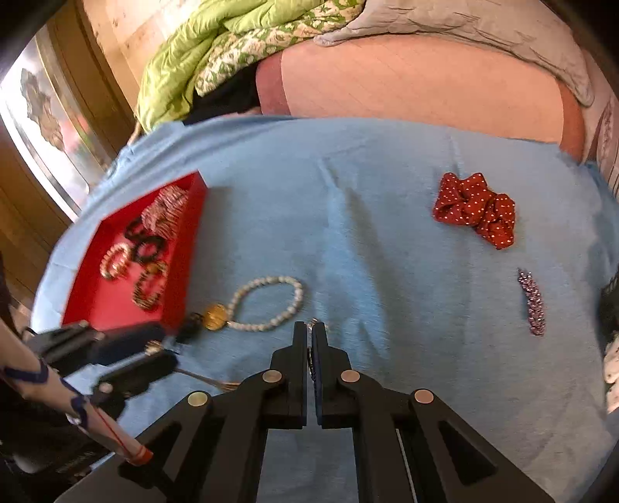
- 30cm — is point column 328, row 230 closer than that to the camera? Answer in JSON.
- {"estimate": true}
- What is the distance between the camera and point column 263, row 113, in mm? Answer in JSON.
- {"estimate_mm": 503}
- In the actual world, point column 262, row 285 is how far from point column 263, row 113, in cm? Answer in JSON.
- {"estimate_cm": 50.3}
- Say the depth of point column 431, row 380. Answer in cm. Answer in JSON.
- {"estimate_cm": 13.3}
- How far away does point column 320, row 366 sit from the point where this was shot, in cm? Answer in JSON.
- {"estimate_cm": 8.6}
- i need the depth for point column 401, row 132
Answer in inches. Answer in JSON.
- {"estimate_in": 12.7}
